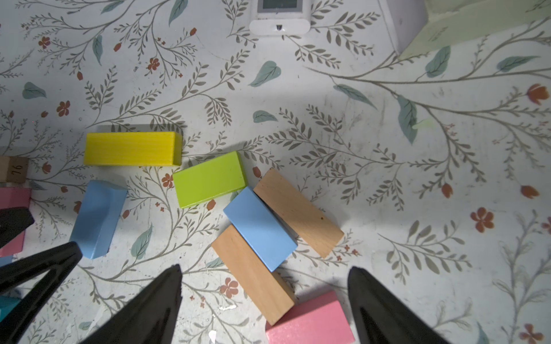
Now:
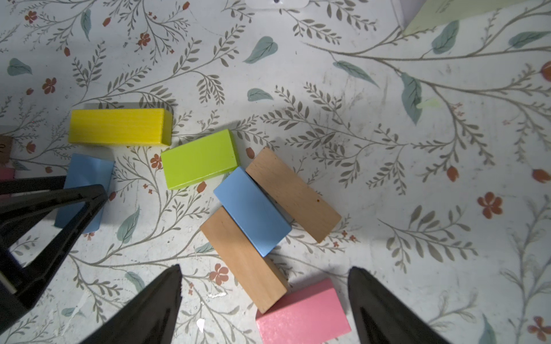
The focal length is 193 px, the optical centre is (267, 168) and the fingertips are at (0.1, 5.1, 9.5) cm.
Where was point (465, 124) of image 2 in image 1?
[458, 143]
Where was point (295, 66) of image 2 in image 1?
[297, 89]
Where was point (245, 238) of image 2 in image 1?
[254, 254]
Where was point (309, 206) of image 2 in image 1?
[313, 223]
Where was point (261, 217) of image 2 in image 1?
[269, 233]
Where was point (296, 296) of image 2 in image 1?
[303, 309]
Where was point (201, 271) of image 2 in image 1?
[212, 285]
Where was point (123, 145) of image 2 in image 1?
[135, 165]
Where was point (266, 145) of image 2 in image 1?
[272, 164]
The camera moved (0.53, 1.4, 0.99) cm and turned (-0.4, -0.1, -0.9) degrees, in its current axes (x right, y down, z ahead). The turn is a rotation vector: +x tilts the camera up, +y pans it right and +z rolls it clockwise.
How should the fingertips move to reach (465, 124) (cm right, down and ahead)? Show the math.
Match in image 1: (458, 143)
Lens distortion: small
Corrected for the turn = (458, 143) rotated by (0.4, 0.1, 0.9) degrees = (459, 145)
Shift in y = 145 − 124 = 21 px
Pixels from centre = 145 − 168 = -23 px
Depth = (focal length × move down − pixels from centre × move ahead) ÷ shift = (193 × 1.4 − (-23) × 0.99) ÷ 21 = (270.2 − (-22.77)) ÷ 21 = 292.97 ÷ 21 = 14.0 cm
Right of the camera ≈ 14.4 cm
Down from the camera ≈ -3.0 cm
From the fingertips = (right, down, depth) − fingertips = (14.4, -3.0, 14.0) − (0.1, 5.1, 9.5) = (14.3, -8.1, 4.5) cm
Between the fingers? no
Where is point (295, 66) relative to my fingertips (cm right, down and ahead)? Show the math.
Match in image 1: (297, 89)
Lens distortion: small, but non-square pixels can throw off triangulation
Depth ≈ 16.8 cm
Right of the camera ≈ 2.4 cm
Down from the camera ≈ -8.3 cm
From the fingertips = (right, down, depth) − fingertips = (2.4, -8.3, 16.8) − (0.1, 5.1, 9.5) = (2.3, -13.4, 7.3) cm
Between the fingers? no
